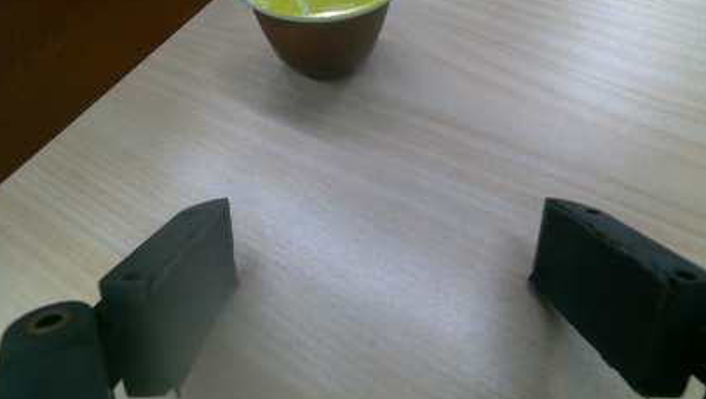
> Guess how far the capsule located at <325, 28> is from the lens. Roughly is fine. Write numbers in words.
ten centimetres
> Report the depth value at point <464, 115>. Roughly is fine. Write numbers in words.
thirteen centimetres
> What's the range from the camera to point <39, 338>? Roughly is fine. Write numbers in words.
five centimetres
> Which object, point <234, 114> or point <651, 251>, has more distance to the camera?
point <234, 114>
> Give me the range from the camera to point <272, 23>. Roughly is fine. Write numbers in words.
ten centimetres
